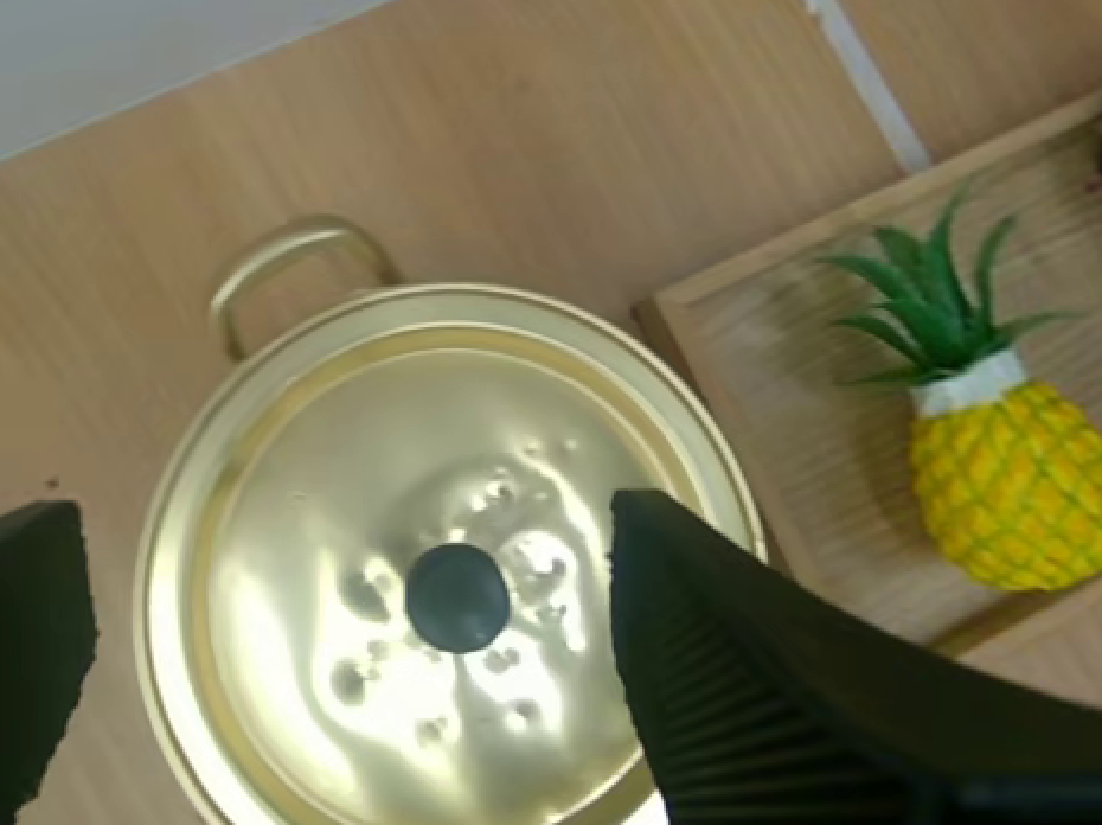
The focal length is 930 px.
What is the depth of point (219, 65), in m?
0.35
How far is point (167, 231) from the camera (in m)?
0.34
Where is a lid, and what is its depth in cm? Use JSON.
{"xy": [382, 688], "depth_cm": 24.4}
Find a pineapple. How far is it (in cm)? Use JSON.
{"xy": [1020, 487], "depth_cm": 27.6}
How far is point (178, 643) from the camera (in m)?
0.24
